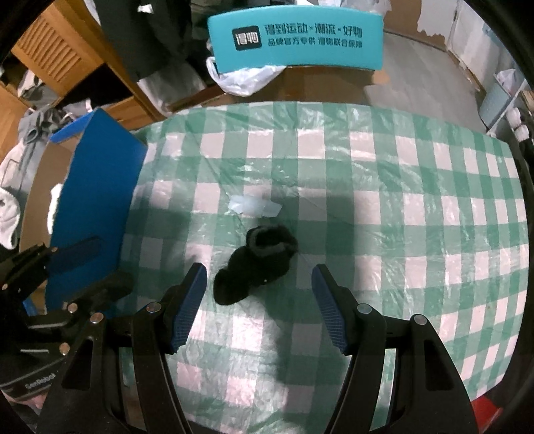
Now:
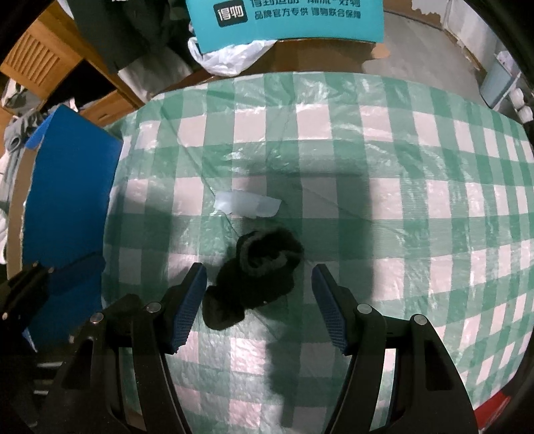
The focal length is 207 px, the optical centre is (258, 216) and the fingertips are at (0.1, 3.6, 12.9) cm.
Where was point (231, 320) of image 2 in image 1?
[235, 299]
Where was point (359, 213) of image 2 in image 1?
[344, 218]
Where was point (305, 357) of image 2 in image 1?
[296, 336]
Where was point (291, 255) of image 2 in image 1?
[288, 246]
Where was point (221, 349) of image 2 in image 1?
[224, 326]
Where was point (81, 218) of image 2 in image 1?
[107, 209]
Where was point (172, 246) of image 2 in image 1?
[191, 237]
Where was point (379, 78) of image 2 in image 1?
[368, 109]
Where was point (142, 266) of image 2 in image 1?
[162, 253]
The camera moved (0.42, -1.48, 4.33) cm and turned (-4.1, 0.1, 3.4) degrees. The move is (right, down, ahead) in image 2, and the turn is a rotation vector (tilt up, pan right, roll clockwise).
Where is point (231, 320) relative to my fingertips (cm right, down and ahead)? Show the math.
Same point in image 1: (235, 299)
Lens distortion: too large to triangulate
Depth by eye ≈ 13.4 cm
Right of the camera ≈ -2.0 cm
Down from the camera ≈ 7.5 cm
From the fingertips = (right, down, depth) - fingertips = (-2.0, 7.5, 13.4) - (0.1, 3.6, 12.9) = (-2.1, 3.9, 0.5) cm
Between the fingers? no
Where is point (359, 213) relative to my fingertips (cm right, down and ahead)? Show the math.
Same point in image 1: (344, 218)
Lens distortion: too large to triangulate
Depth by eye ≈ 15.1 cm
Right of the camera ≈ 8.1 cm
Down from the camera ≈ -0.2 cm
From the fingertips = (right, down, depth) - fingertips = (8.1, -0.2, 15.1) - (0.1, 3.6, 12.9) = (8.0, -3.8, 2.2) cm
Between the fingers? no
